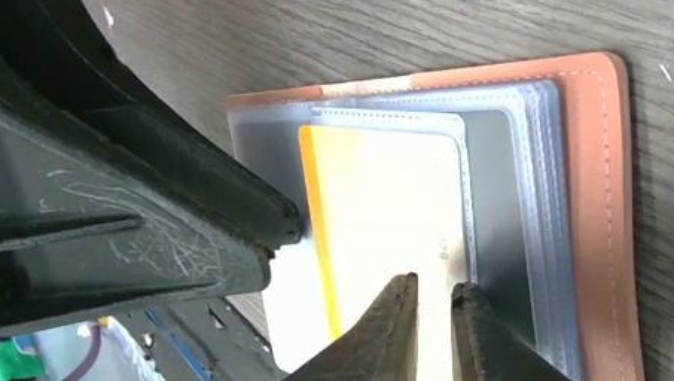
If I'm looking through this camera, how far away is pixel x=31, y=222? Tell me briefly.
Roughly 7.2 inches from the viewpoint.
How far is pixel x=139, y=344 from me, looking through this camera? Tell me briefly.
It's roughly 16.8 inches from the lens.
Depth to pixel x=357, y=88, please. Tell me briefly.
That's 7.2 inches.
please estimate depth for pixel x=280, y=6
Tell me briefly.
Maybe 8.1 inches.
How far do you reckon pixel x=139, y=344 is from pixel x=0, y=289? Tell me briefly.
Best guess: 9.9 inches.
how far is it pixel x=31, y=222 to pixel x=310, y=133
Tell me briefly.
About 3.0 inches, straight-line.
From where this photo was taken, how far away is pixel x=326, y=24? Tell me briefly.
7.4 inches, roughly.
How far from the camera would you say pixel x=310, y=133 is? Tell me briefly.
It's about 7.5 inches away.
